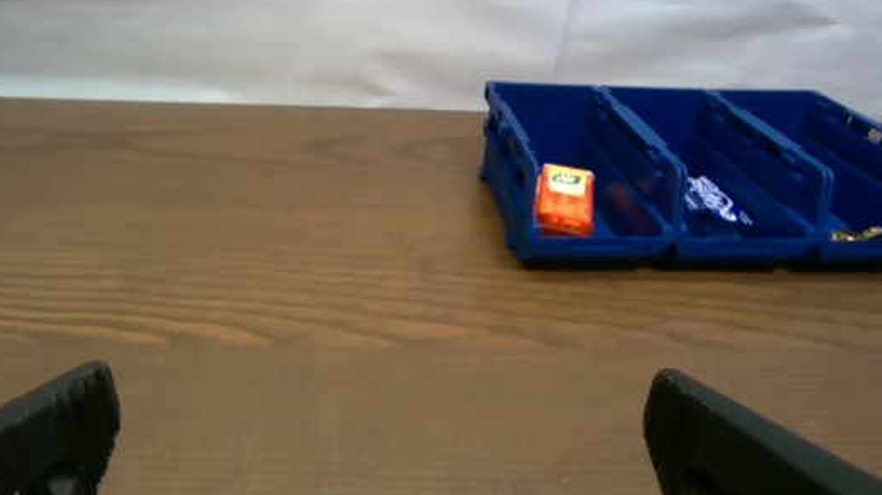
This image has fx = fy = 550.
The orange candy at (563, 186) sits 33.2 centimeters from the gripper's fingertips.
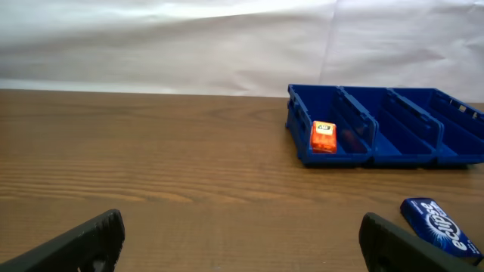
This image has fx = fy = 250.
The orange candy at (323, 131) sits 33.2 centimeters from the gripper's fingertips.
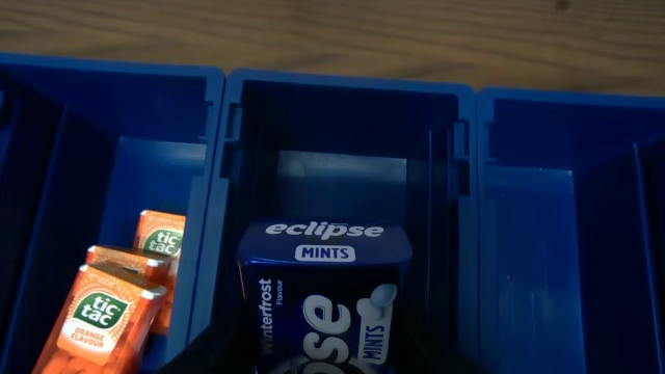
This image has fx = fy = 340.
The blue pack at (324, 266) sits 3.0 centimeters from the gripper's fingertips.
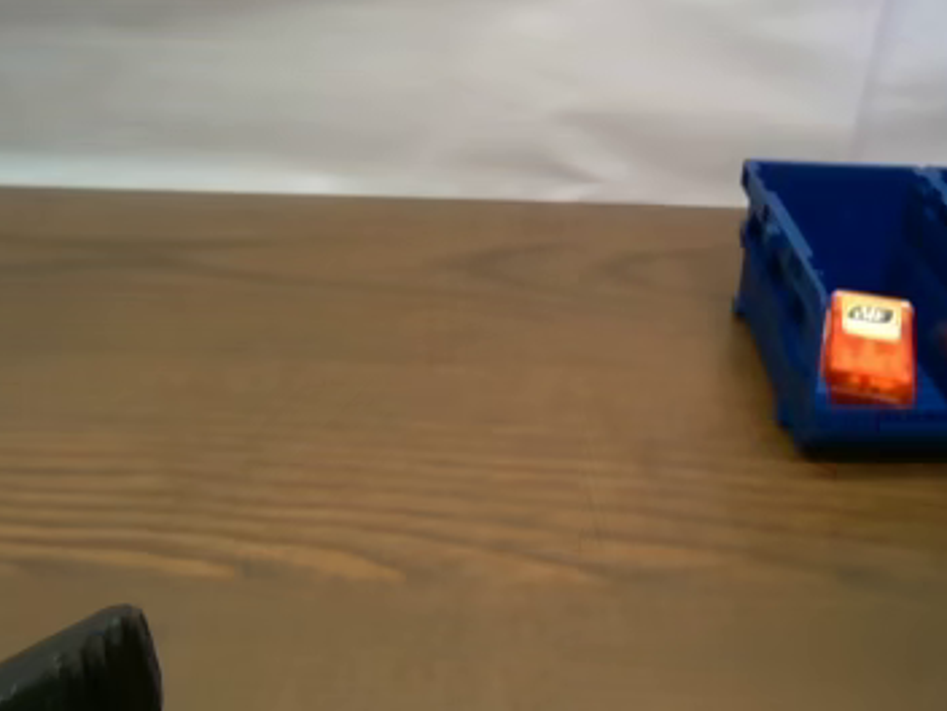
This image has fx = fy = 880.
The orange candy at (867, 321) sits 33.5 centimeters from the gripper's fingertips.
